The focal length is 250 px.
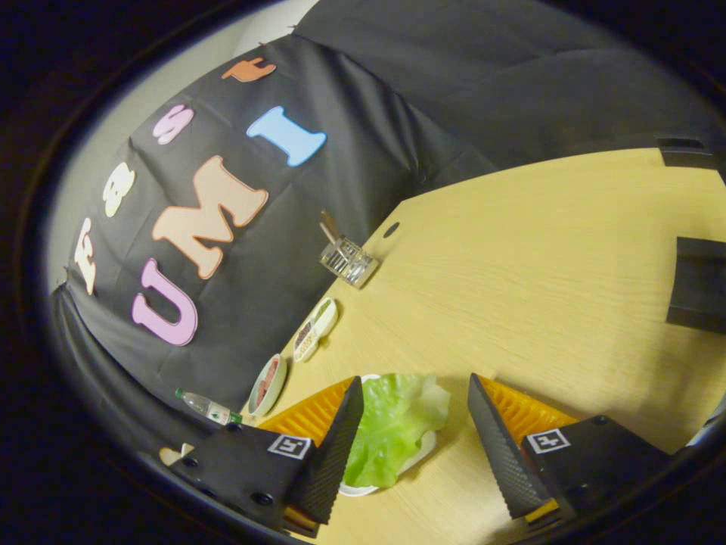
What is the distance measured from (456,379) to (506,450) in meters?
0.10

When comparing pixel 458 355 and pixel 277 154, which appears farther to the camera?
pixel 277 154

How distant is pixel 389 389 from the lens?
0.620 feet

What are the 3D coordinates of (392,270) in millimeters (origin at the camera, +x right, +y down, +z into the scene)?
(49, -4, 408)

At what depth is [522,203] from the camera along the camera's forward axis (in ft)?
0.70

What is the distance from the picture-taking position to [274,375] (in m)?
0.47

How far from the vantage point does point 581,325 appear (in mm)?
95

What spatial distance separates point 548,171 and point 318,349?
19.20 inches

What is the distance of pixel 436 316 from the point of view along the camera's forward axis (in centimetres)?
22.0

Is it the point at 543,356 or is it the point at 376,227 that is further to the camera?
the point at 376,227

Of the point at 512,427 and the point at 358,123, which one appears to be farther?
the point at 358,123

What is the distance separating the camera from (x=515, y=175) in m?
0.26

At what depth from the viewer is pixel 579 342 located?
3.56 inches

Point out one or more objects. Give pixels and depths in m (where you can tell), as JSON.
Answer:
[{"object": "leafy greens", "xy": [393, 428], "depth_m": 0.151}, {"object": "plastic bottle", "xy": [209, 408]}, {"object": "clear wire-like rack", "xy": [349, 262]}, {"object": "white tray", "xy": [423, 448], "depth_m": 0.117}]

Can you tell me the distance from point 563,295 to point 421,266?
211 millimetres

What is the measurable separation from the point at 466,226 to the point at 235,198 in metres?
0.77

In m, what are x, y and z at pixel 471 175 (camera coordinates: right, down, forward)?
(0.391, -0.434, 0.812)

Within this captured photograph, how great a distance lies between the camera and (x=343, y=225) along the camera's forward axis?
81.8cm
